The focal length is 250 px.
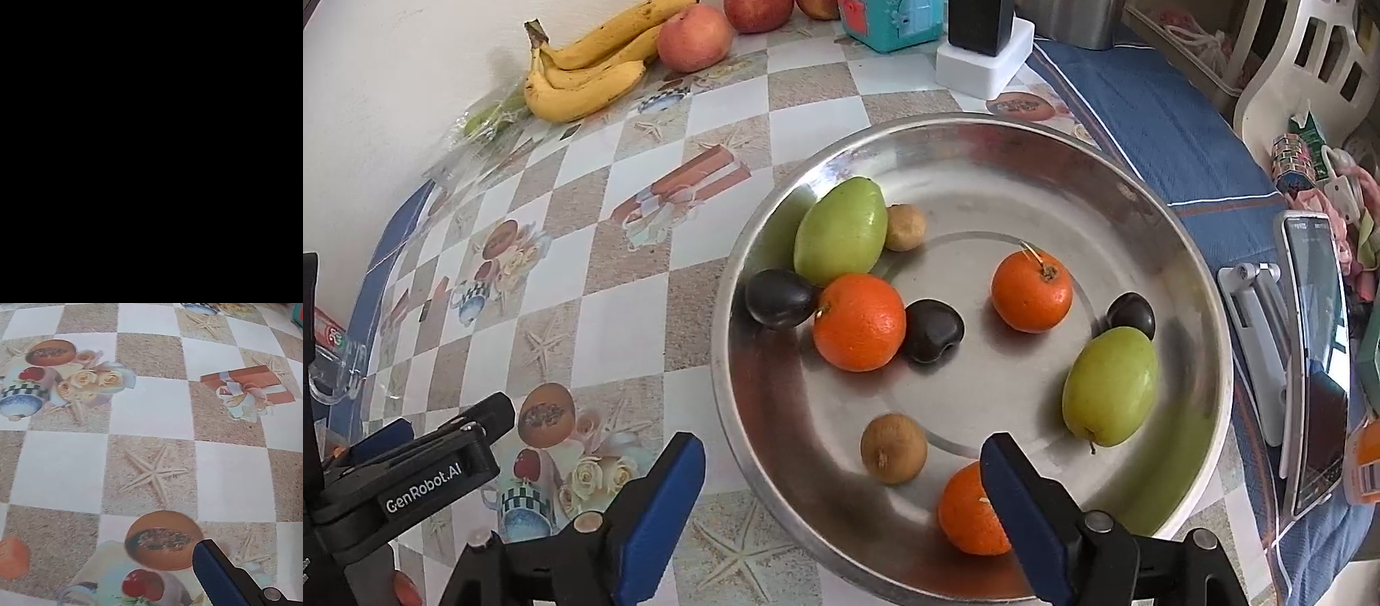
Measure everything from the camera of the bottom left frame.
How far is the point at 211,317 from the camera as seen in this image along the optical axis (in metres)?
0.27

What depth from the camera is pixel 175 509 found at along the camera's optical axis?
16.8 cm

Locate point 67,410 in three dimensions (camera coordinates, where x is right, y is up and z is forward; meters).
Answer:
(-0.067, 0.037, 0.194)

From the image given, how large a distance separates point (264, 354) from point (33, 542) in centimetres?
29.2

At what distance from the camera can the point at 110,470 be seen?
0.17 m

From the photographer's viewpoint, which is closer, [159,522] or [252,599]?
[252,599]

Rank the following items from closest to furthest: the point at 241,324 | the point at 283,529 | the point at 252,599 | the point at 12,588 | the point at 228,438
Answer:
the point at 252,599 < the point at 12,588 < the point at 283,529 < the point at 228,438 < the point at 241,324

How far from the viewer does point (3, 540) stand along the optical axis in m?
0.14

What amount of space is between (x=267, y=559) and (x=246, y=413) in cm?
12.0

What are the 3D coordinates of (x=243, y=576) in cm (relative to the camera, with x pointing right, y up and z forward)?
(3.7, -4.4, 8.3)

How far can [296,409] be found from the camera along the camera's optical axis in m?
0.23

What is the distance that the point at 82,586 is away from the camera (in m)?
0.14

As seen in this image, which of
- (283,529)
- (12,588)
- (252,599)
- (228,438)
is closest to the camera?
(252,599)

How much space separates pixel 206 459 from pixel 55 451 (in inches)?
4.45

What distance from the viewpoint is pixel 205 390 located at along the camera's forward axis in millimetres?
217

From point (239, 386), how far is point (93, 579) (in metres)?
0.20

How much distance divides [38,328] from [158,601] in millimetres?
286

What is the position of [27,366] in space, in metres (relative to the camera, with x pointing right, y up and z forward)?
(-0.116, 0.088, 0.212)

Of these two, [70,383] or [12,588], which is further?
[70,383]

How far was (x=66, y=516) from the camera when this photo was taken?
15.6cm

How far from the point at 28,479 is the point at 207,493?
0.13 metres

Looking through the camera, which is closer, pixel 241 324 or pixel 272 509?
pixel 272 509

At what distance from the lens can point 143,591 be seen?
0.14m
